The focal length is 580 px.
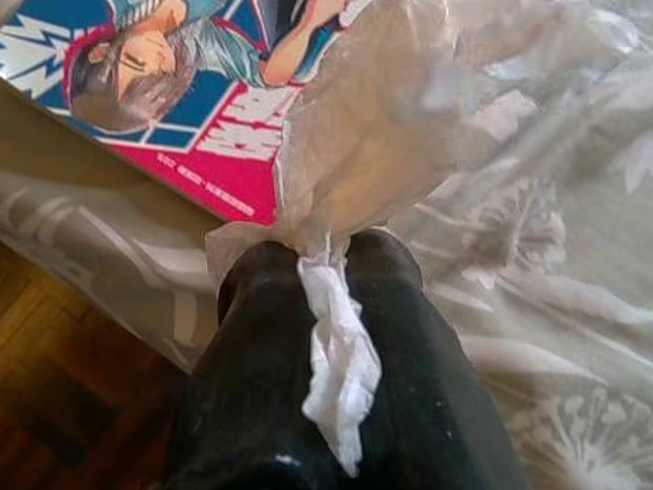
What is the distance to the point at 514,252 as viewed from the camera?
263 millimetres

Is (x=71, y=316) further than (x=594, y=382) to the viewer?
Yes

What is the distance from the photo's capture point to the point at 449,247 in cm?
25.6

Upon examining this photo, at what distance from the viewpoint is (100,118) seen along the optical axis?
0.234 metres

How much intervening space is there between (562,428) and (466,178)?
0.392 feet

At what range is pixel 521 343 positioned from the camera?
0.855 feet

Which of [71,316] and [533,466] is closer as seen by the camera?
[533,466]

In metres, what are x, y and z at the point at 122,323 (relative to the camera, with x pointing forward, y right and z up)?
(0.284, -0.104, -0.040)

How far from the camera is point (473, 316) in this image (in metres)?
0.257

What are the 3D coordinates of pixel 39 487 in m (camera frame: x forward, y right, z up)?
(0.628, -0.324, -0.273)

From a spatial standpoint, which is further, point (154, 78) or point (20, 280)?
point (20, 280)

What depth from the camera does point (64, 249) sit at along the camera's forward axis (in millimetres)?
265

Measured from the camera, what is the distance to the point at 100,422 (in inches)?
25.27

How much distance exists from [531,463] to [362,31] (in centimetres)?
23.7

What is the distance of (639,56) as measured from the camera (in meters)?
0.288

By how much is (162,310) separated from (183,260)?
0.033 meters

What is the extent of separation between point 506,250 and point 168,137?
0.520 feet

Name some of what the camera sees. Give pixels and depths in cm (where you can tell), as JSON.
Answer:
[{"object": "crumpled clear plastic wrapper", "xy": [422, 102]}, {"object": "colourful comic book", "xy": [225, 46], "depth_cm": 24.6}]
